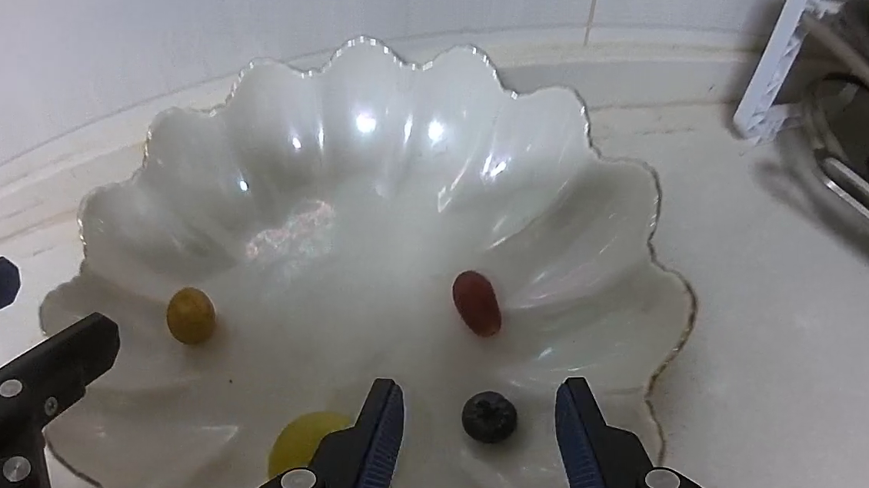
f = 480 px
**Question:** Which direction, right or left, gets the green grape at 303,439 over to the red grape at 477,302?
**Answer:** right

**Question:** right or left: to end up in the horizontal centre of the frame, which way does the small brownish-yellow fruit at 189,316 move?
**Answer:** right

**Question:** Which side of the image would the green grape at 303,439 move toward on its way to the blueberry, the left or the right?
**Answer:** right

**Question:** Where is the blueberry vertically in the frame compared to the small brownish-yellow fruit at 189,316, up or down?
**Answer:** down

**Question:** In screen terms, is the small brownish-yellow fruit at 189,316 up or down from the green grape at 303,439?
**Answer:** up

**Question:** When the blueberry is moved to the red grape at 477,302, is the motion up or down in the image?
**Answer:** up

**Question:** Is the blueberry too wide to grasp if the fingers open to 1.1 cm? Return a boolean.
**Answer:** true

